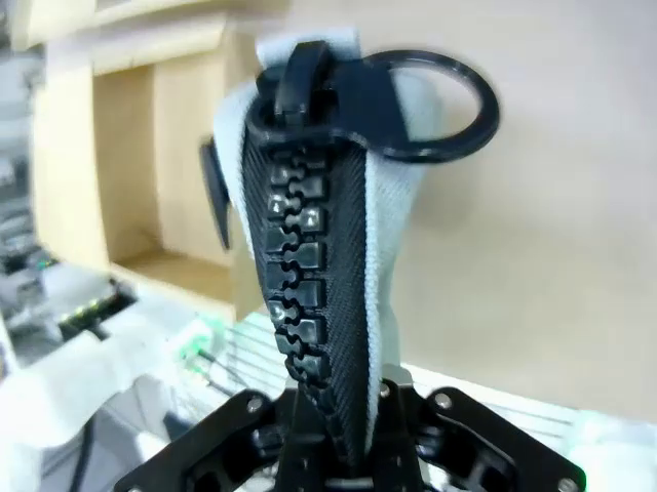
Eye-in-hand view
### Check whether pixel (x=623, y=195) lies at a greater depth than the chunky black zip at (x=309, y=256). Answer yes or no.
Yes

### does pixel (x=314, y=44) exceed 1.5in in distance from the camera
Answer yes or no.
Yes

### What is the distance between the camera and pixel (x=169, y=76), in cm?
35cm

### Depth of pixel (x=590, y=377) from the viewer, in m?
0.27m

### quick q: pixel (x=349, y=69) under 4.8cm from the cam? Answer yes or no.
No

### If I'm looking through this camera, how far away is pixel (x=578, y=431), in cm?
41cm

